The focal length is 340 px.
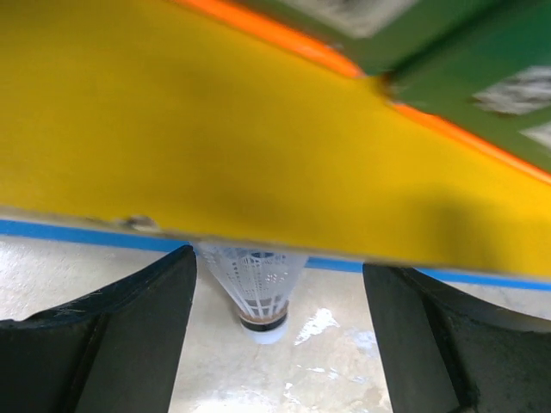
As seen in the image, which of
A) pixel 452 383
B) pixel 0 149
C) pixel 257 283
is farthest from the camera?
pixel 257 283

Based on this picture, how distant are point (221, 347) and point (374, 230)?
146 millimetres

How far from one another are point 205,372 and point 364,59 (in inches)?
6.84

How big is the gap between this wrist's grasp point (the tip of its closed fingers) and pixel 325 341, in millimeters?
91

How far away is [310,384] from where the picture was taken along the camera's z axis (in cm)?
20.2

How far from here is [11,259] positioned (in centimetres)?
15.5

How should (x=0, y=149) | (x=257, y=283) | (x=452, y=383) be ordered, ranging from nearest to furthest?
1. (x=0, y=149)
2. (x=452, y=383)
3. (x=257, y=283)

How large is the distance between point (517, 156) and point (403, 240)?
0.030 meters

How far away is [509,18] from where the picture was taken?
4.6cm

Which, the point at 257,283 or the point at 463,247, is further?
the point at 257,283

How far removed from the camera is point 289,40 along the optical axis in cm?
6.3

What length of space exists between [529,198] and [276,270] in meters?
0.098

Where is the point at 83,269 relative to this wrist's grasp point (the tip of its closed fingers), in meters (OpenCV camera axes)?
(-0.097, 0.011, 0.016)

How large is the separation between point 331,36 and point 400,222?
0.039 m

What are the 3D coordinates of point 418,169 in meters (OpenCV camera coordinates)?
(0.028, -0.009, 0.070)

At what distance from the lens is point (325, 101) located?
0.065m

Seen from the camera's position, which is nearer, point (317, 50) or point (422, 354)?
point (317, 50)

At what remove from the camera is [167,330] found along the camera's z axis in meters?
0.110

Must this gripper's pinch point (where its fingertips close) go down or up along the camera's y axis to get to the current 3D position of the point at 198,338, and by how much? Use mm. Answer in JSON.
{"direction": "down", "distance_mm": 50}

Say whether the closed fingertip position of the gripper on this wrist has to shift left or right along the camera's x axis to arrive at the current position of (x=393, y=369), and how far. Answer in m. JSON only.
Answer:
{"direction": "right", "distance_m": 0.037}

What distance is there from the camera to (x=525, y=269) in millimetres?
87

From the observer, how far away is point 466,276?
9.88 inches

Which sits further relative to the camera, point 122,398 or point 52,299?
point 52,299

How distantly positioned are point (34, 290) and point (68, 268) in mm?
16

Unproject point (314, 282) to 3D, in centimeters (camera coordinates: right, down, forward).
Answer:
(2.0, 4.4, 21.1)

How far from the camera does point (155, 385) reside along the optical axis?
0.329ft

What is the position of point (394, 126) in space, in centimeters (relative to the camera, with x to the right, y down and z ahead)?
(2.3, -1.7, 6.8)
